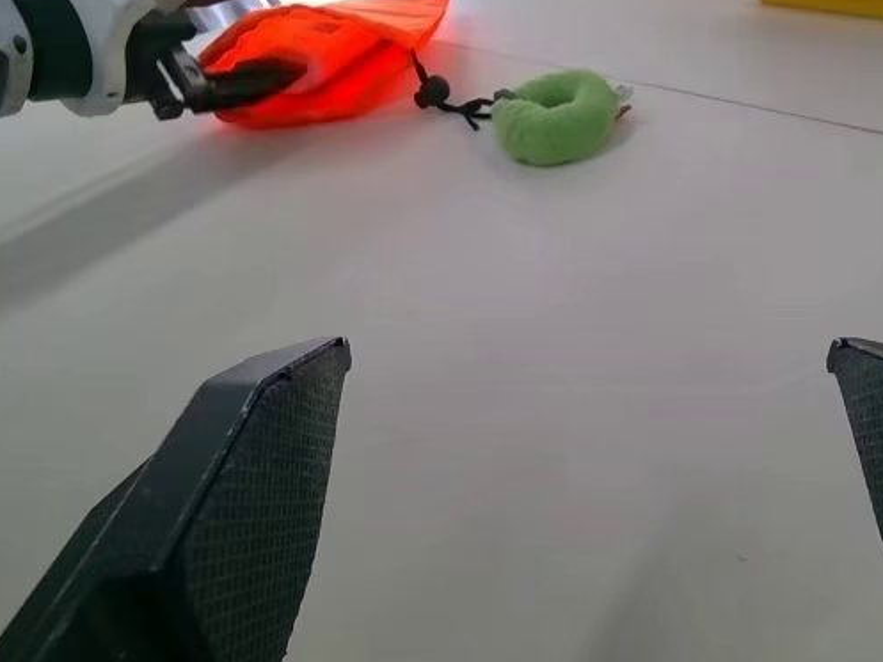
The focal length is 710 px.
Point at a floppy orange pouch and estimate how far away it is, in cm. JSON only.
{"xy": [354, 45], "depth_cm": 38.2}
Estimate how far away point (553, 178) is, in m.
0.303
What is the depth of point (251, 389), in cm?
7.4
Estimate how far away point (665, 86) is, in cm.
37.2
